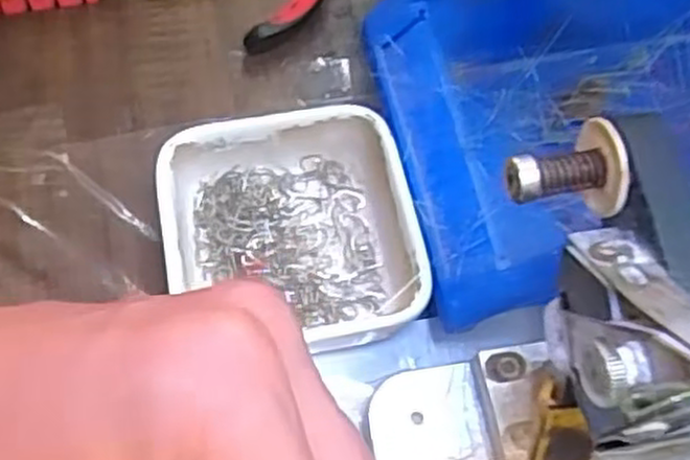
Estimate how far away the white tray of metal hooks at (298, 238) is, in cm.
27.6
